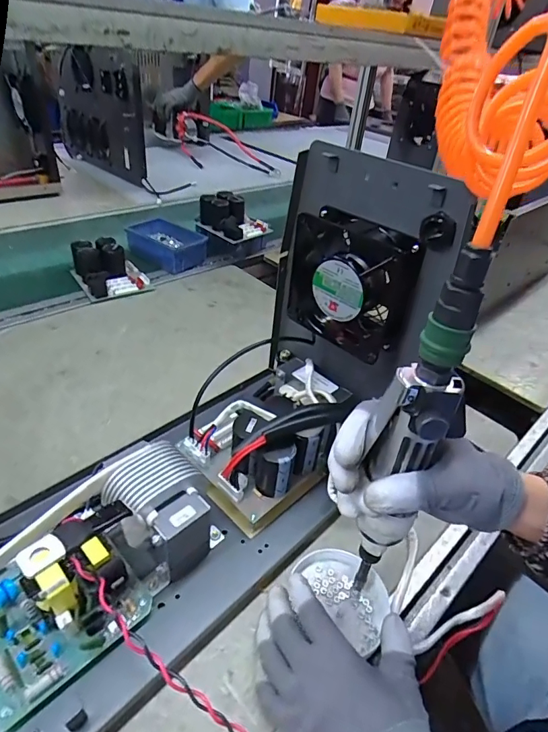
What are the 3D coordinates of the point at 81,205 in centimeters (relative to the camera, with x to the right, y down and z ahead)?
(-50.1, -41.5, 112.3)

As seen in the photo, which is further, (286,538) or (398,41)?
(398,41)

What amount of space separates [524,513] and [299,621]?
17.9 centimetres

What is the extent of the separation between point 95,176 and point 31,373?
96.5cm

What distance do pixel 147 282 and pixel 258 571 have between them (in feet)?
1.82

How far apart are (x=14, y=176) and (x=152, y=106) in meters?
0.67

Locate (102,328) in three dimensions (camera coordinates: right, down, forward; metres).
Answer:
(-0.262, -0.057, 0.661)

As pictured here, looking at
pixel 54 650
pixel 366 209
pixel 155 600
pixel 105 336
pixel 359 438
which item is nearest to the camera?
pixel 359 438

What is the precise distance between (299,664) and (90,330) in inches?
20.83

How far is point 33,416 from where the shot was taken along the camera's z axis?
51.5 centimetres

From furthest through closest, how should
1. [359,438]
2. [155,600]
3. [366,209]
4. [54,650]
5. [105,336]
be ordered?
[105,336] → [366,209] → [155,600] → [54,650] → [359,438]

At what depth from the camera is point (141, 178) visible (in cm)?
121.0

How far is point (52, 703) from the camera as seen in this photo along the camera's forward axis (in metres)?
0.29

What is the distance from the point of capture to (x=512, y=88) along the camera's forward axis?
0.28 metres

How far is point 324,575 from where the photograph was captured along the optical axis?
38.9 centimetres

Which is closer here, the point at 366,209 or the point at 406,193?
the point at 406,193

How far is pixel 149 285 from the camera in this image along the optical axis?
30.44 inches

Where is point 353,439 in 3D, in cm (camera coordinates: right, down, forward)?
(5.1, 4.7, 27.6)

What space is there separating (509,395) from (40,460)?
0.63 metres

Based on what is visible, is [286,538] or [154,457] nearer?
[154,457]

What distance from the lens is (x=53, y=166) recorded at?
1065 millimetres

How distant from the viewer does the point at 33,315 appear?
67.4 cm

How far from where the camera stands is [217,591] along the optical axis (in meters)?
0.37
